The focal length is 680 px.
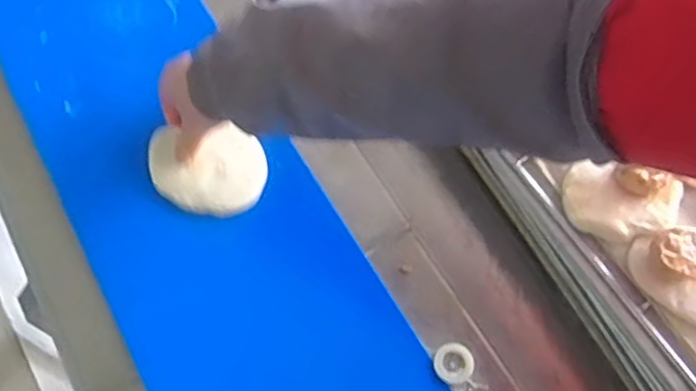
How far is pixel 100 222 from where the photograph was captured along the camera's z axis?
56.2 centimetres

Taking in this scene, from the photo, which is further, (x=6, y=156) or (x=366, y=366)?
(x=6, y=156)

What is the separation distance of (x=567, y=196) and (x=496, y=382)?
160 mm

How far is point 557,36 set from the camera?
0.346m

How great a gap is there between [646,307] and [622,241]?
0.053 m

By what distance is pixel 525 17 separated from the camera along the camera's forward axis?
1.160 feet

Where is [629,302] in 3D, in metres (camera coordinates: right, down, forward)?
(0.218, 0.083, 0.531)

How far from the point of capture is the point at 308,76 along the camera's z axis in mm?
420

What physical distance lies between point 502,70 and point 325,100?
11.7 cm

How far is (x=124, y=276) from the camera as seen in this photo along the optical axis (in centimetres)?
54.3

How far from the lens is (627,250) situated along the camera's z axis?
21.15 inches

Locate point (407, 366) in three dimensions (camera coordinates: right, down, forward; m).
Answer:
(0.047, 0.136, 0.539)

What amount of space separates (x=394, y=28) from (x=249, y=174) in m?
0.238

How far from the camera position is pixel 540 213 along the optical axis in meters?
0.569

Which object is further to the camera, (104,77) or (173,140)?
(104,77)

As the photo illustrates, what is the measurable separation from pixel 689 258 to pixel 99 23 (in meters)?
0.565

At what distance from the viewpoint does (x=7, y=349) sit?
3.084 feet

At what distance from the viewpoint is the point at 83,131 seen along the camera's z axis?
606mm

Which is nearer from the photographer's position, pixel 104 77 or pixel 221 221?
pixel 221 221

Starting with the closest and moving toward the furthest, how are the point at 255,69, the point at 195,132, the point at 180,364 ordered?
1. the point at 255,69
2. the point at 180,364
3. the point at 195,132

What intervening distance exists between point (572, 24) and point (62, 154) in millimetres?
447

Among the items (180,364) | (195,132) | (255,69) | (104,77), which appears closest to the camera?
(255,69)

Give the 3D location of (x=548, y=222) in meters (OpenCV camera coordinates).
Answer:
(0.166, 0.023, 0.566)
